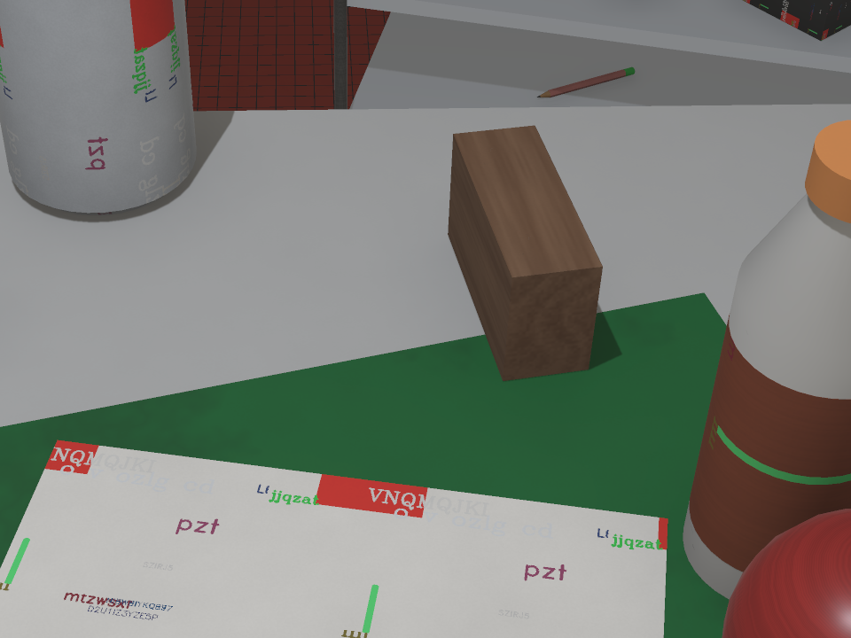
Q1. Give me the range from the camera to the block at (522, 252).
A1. 54.5 centimeters

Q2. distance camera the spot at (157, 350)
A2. 57.6 centimeters

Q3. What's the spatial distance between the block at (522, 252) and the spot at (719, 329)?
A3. 9.6 centimeters

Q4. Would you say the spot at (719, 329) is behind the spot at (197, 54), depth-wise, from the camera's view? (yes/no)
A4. no

